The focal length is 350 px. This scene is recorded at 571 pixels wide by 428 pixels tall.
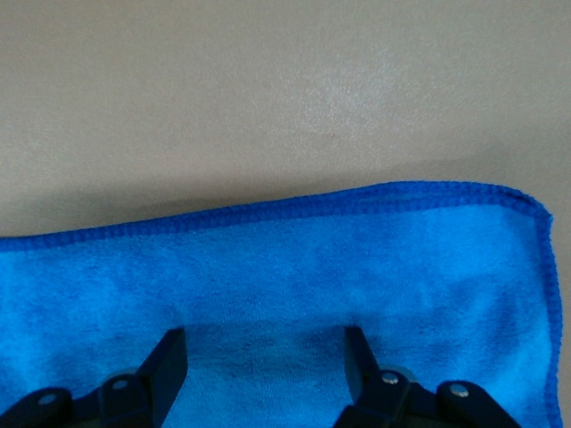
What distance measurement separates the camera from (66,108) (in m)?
0.139

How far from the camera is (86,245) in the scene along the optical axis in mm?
145

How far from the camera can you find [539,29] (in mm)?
134

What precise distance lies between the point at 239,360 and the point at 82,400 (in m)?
0.062

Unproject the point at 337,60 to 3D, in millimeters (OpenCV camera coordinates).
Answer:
(20, -61, 136)

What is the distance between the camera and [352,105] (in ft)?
0.455

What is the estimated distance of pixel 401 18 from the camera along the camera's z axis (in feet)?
0.436

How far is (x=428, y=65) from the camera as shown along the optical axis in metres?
0.136

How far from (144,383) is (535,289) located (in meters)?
0.160

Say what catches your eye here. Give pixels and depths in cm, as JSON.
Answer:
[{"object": "towel", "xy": [357, 268], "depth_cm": 14.6}]

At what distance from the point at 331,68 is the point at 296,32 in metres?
0.019

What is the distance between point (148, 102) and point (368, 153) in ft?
0.300

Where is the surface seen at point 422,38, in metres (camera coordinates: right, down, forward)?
(0.053, -0.069, 0.134)

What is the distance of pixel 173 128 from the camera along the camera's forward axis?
14.0cm

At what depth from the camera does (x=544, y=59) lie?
13.5cm
